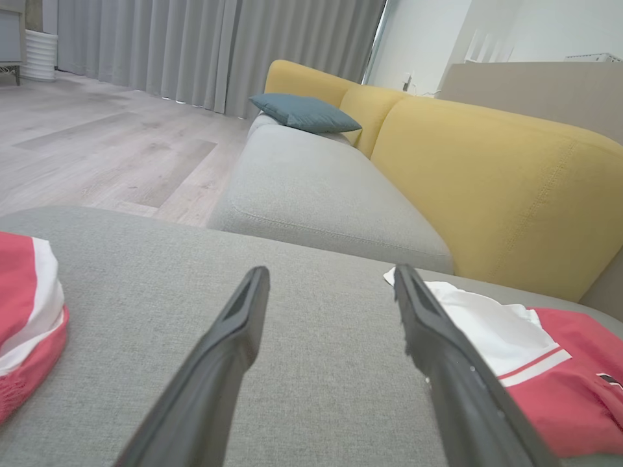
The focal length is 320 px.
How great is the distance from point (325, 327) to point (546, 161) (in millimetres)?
601

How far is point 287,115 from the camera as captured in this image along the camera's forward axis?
161.3 centimetres

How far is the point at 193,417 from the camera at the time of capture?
0.061m

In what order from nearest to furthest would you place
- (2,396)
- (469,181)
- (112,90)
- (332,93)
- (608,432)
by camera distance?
1. (2,396)
2. (608,432)
3. (469,181)
4. (332,93)
5. (112,90)

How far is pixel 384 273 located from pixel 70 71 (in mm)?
4149

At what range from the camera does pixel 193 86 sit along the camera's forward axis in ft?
11.224

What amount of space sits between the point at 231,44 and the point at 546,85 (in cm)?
311.1

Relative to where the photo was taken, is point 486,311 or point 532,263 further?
point 532,263

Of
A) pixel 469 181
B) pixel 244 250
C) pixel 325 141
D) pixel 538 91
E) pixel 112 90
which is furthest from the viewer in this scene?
pixel 112 90

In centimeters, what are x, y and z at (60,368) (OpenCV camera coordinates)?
(-17.2, 9.2, 21.6)

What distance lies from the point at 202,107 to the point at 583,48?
129.32 inches

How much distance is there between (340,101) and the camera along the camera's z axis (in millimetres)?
2716

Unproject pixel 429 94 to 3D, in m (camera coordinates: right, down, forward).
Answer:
(0.697, -0.824, 1.859)

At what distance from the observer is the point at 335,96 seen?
271.1 centimetres

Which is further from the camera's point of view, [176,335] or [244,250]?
[244,250]

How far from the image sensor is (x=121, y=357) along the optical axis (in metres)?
0.234

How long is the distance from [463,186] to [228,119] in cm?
300.0

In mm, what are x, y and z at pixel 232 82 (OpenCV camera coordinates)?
(-833, -1598, 3443)

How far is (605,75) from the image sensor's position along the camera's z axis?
2.679 feet

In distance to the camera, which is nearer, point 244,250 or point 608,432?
point 608,432

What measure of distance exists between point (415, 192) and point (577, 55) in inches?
36.79

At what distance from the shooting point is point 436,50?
6.146 ft

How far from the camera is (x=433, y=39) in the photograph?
1.949 m
